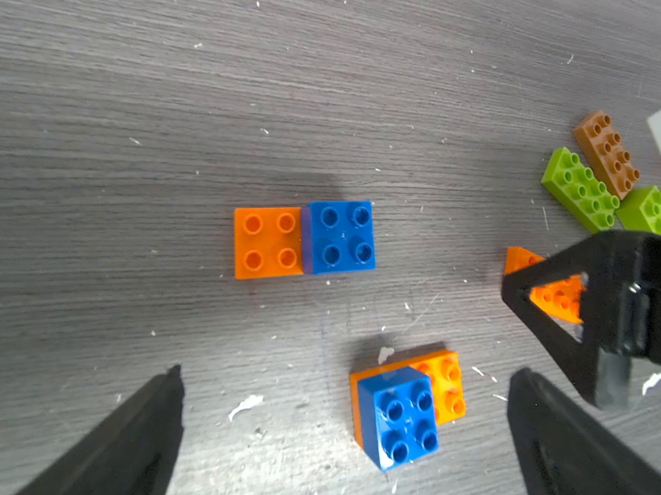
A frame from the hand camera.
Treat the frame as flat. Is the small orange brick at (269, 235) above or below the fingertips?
above
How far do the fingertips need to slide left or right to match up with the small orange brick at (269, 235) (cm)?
left 3.3 cm
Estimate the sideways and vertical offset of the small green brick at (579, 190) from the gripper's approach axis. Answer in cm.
right 17.6 cm / down 2.3 cm
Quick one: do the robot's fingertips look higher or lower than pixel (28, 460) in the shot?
higher
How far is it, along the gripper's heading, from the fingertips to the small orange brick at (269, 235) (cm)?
8.6 cm
